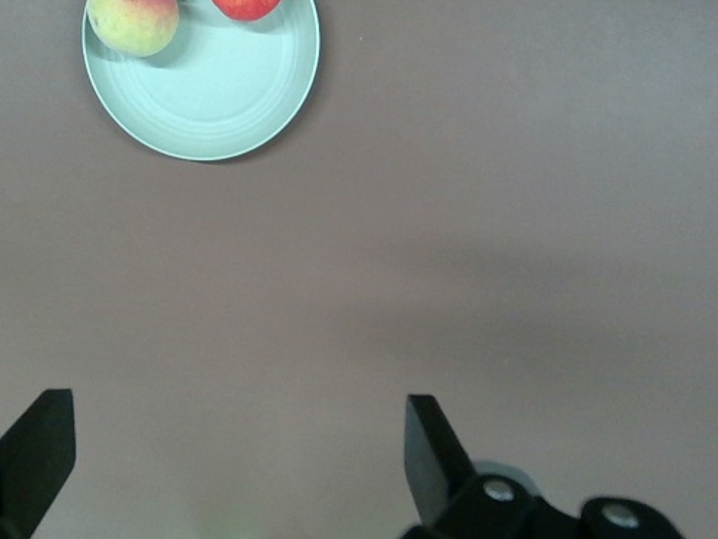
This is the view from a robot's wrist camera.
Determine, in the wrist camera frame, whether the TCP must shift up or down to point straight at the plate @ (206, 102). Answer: Up
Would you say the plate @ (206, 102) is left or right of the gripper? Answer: Left
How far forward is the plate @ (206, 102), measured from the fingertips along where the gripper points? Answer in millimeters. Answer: Approximately 413 mm
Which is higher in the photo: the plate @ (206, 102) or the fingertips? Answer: The plate @ (206, 102)
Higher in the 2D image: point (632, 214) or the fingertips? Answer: Point (632, 214)
